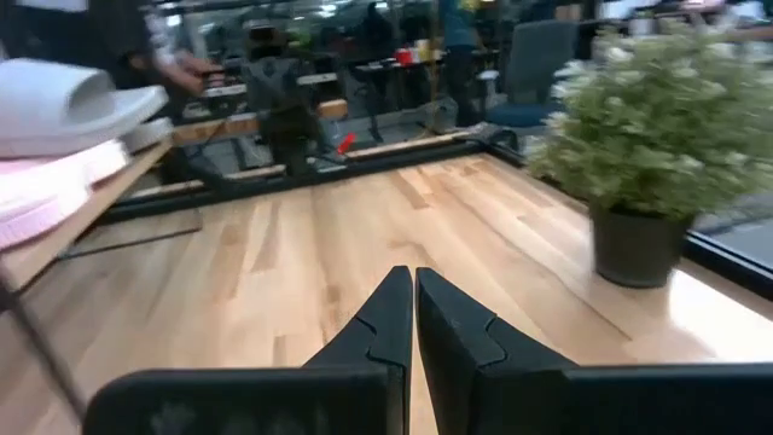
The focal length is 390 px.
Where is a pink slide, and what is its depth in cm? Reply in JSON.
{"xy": [50, 181], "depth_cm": 27.1}
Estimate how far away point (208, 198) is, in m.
0.71
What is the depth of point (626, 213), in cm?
31.1
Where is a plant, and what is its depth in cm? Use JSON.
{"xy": [634, 144], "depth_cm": 27.0}
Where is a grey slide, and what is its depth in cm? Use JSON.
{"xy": [67, 90], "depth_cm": 34.4}
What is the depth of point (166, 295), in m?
0.45
